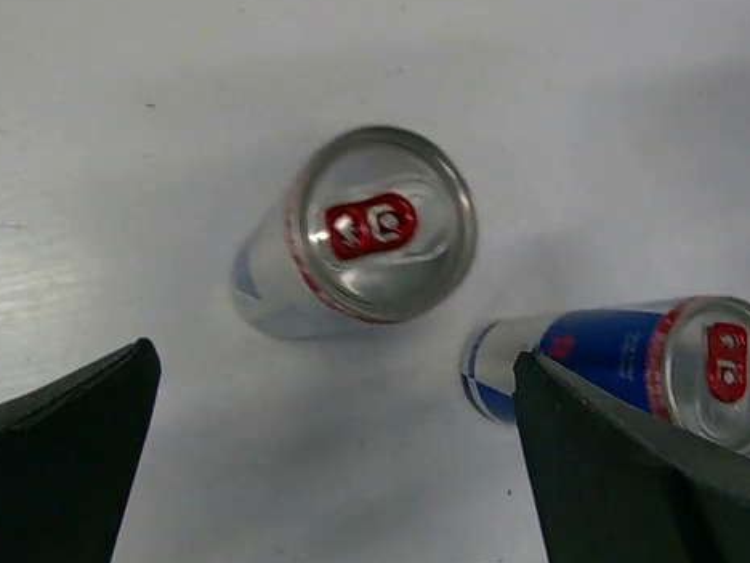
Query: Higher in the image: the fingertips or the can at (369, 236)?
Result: The can at (369, 236).
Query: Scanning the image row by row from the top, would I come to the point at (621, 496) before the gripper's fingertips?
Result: No.
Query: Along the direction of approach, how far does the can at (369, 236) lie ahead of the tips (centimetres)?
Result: ~3.0 cm.
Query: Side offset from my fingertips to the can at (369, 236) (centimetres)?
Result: Right: 0.8 cm.
